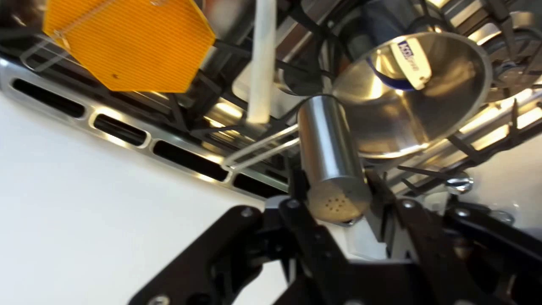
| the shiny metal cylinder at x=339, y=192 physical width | 0.028 m |
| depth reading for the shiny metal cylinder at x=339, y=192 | 0.147 m |
